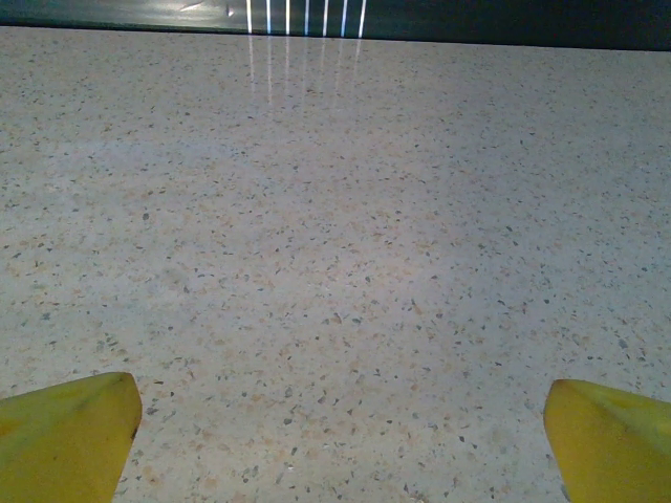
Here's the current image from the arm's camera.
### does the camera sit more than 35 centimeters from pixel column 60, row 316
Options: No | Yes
No

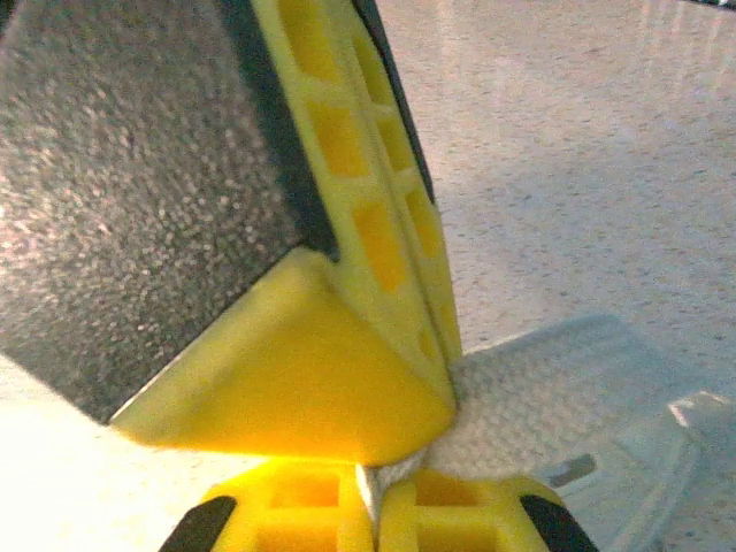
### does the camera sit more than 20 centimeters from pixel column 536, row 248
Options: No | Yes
Yes

